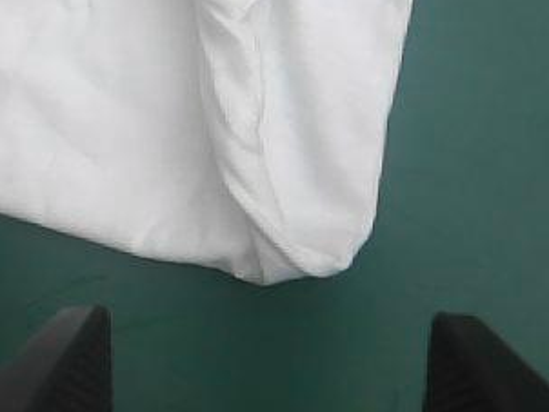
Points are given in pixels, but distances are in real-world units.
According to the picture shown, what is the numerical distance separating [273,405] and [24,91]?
131mm

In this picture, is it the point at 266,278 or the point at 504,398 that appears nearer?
the point at 504,398

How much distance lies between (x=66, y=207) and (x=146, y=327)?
0.154 ft

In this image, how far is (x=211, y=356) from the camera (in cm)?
29.6

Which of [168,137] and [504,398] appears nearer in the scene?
[504,398]

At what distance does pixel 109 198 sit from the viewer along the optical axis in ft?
0.957

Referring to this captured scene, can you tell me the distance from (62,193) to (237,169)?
57mm

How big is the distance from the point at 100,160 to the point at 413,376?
0.124 m

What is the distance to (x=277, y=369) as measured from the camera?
0.297 metres

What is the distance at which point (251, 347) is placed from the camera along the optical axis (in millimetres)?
297

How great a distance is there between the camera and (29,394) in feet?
0.311

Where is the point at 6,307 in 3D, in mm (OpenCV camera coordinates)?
(-87, 33, 294)

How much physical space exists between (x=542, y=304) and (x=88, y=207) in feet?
0.497

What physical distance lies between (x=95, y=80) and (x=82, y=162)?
2.7 centimetres

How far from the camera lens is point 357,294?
0.298 meters

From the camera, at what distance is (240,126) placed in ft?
0.953

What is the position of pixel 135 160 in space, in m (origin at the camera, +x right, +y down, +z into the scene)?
(-0.045, -0.015, 0.292)

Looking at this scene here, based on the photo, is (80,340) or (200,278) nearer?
(80,340)

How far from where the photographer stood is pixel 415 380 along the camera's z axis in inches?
11.75

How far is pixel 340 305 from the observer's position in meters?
0.297

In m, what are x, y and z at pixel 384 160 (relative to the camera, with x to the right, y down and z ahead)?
(0.036, -0.015, 0.298)
